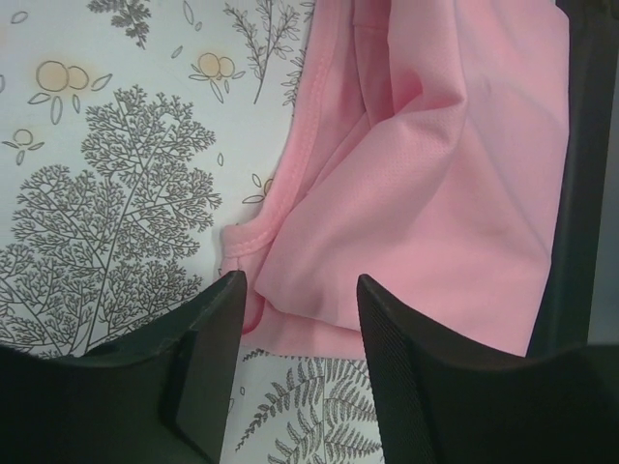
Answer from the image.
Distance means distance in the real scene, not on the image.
The point at x=145, y=227 and the point at x=474, y=316 are 0.184 m apart.
Judging by eye, the point at x=249, y=294 is 0.171 m from the camera.
The range from the camera to the point at x=474, y=316 is 0.219 m.
Taking depth into account, the point at x=373, y=246 and the point at x=382, y=104 are 0.078 m apart.
From where the picture was taken, the point at x=295, y=376 is about 0.194 m away.
